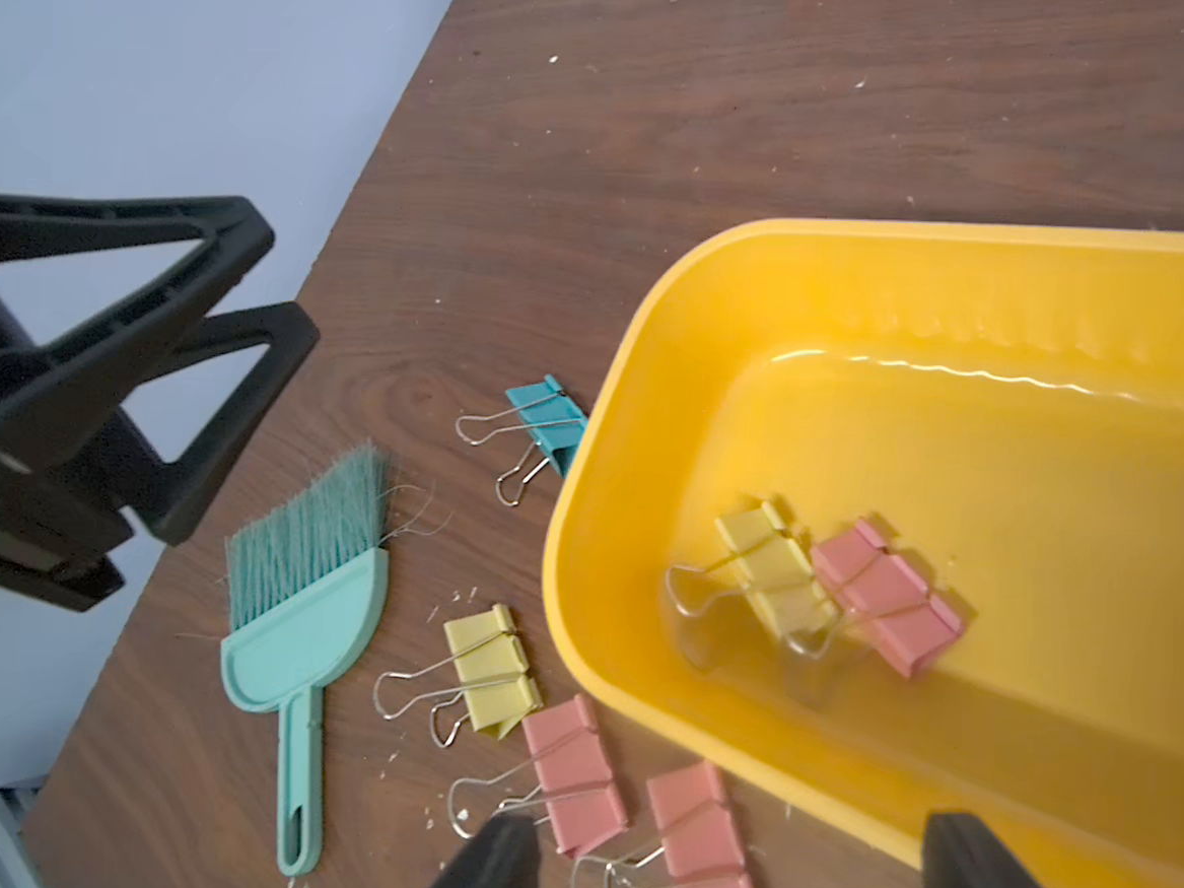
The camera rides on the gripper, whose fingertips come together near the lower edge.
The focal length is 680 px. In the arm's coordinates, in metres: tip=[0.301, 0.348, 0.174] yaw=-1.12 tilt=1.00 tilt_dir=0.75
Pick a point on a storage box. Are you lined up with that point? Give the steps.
Storage box: pixel (1015, 370)
Spot straight below the gripper: (851, 852)
Error right in the picture ≈ 0.063 m
Error up in the picture ≈ 0.149 m
Picture right, in the arm's axes = (cos(yaw), sin(yaw)) = (cos(-1.12), sin(-1.12)) = (0.436, -0.900)
Picture up, in the arm's axes = (-sin(yaw), cos(yaw)) = (0.900, 0.436)
Move = error right × picture right + error up × picture up = 0.063 × (0.436, -0.900) + 0.149 × (0.900, 0.436) = (0.162, 0.008) m
Goal = tip + move = (0.301, 0.348) + (0.162, 0.008) = (0.463, 0.356) m
Distance to move = √(0.162² + 0.008²) = 0.162 m
Lined up (within 0.02 m)? 0.162 ≥ 0.02, so no
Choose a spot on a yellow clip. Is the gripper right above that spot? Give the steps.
Yellow clip: pixel (770, 571)
Spot straight below the gripper: (851, 852)
Error right in the picture ≈ -0.033 m
Error up in the picture ≈ 0.087 m
Picture right, in the arm's axes = (cos(yaw), sin(yaw)) = (cos(-1.12), sin(-1.12)) = (0.436, -0.900)
Picture up, in the arm's axes = (-sin(yaw), cos(yaw)) = (0.900, 0.436)
Move = error right × picture right + error up × picture up = -0.033 × (0.436, -0.900) + 0.087 × (0.900, 0.436) = (0.064, 0.068) m
Goal = tip + move = (0.301, 0.348) + (0.064, 0.068) = (0.365, 0.416) m
Distance to move = √(0.064² + 0.068²) = 0.093 m
Lined up (within 0.02 m)? 0.093 ≥ 0.02, so no
